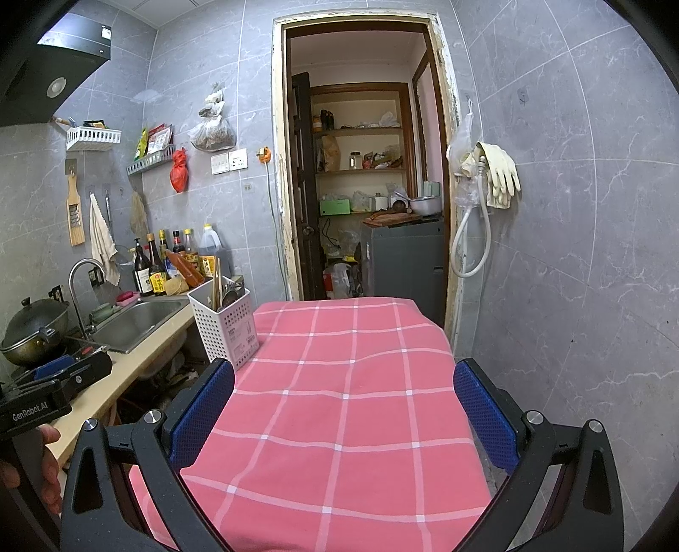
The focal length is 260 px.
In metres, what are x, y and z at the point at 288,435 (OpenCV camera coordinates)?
(-0.072, 0.207, 0.315)

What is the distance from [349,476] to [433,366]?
0.846 ft

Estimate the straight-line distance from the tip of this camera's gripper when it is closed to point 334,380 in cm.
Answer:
33.6

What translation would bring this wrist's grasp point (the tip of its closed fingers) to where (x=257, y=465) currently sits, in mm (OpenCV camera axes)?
(-103, 183, 126)

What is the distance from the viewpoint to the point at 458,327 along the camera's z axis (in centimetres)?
112.9

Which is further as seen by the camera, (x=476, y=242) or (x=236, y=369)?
(x=476, y=242)

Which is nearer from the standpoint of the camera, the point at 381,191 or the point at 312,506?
the point at 312,506

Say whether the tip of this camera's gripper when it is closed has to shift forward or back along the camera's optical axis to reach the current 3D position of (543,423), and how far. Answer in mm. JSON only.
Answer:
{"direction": "back", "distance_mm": 73}

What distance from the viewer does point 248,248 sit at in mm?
1063

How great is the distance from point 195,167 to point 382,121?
166.5cm

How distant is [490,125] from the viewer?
0.742 metres

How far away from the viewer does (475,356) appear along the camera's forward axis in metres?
1.108

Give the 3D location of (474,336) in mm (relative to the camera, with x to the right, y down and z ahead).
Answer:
(643, 239, 1132)

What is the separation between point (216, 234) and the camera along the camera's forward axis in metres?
0.989

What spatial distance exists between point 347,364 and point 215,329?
0.855ft

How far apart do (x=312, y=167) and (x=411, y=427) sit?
5.945 ft

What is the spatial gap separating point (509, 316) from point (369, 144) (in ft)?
6.346

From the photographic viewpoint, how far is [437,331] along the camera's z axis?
550 mm

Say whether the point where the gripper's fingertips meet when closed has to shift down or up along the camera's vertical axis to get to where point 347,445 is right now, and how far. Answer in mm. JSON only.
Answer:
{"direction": "down", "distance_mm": 174}

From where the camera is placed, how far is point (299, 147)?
1.623 metres

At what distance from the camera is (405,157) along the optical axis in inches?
78.88

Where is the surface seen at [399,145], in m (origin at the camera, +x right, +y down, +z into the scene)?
(0.522, -1.269, 2.070)

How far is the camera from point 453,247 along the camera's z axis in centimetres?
88.8

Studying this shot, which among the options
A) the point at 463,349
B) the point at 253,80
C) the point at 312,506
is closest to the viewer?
the point at 312,506

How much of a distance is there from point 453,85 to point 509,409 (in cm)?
120.2

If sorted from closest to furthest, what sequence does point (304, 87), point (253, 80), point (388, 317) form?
point (388, 317), point (253, 80), point (304, 87)

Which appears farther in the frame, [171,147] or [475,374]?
[171,147]
